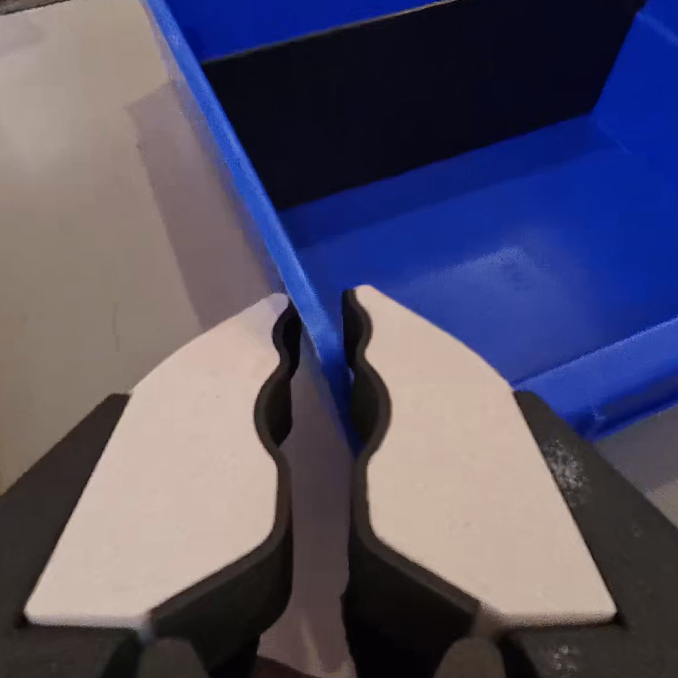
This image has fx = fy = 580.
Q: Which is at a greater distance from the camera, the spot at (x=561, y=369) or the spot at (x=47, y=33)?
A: The spot at (x=47, y=33).
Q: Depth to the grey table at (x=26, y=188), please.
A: 0.28 meters.
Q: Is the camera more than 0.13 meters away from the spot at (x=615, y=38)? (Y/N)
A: Y.
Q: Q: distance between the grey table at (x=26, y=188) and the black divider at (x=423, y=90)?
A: 0.19 meters.
